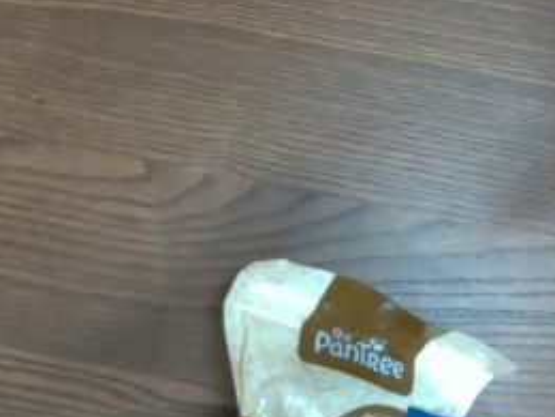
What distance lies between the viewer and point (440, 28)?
0.426m

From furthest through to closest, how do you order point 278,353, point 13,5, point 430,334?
1. point 13,5
2. point 430,334
3. point 278,353

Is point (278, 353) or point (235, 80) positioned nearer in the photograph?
point (278, 353)

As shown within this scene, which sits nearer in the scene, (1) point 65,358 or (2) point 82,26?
(1) point 65,358

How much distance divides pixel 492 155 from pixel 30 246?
0.279 meters

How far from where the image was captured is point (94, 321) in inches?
16.24

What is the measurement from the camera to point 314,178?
1.368 ft

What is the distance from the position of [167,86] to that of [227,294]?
136mm

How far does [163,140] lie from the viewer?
0.427m

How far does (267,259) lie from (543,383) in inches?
7.01

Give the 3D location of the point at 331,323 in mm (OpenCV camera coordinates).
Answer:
(29, 61, 363)

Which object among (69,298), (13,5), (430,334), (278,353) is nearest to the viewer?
(278,353)

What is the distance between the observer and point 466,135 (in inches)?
16.33

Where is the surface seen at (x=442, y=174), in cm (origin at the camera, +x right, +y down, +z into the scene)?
(10.0, -2.0, 41.2)

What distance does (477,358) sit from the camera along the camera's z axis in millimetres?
384

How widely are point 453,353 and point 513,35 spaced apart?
7.79 inches

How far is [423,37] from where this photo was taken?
1.399ft

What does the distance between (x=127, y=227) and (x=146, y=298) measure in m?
0.043

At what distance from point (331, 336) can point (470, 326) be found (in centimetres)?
9.2

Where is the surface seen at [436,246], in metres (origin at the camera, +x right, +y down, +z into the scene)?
(0.095, 0.023, 0.405)

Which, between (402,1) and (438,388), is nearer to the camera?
(438,388)

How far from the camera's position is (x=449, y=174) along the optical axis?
412 millimetres

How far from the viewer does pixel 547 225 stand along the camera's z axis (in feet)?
1.322
